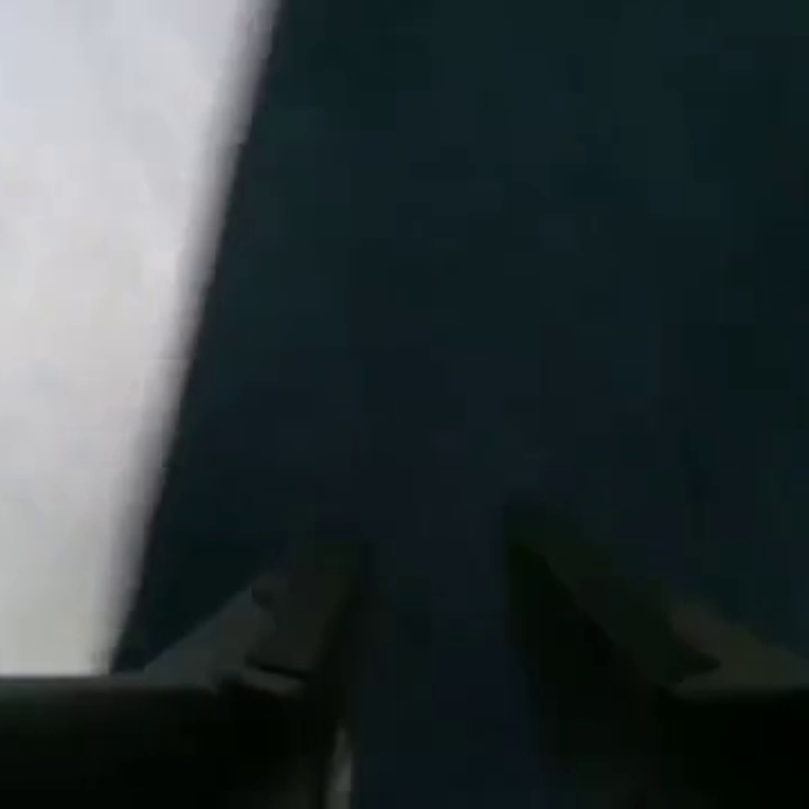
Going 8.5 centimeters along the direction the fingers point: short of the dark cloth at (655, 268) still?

yes

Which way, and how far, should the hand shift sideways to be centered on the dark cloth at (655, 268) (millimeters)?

right: 76 millimeters

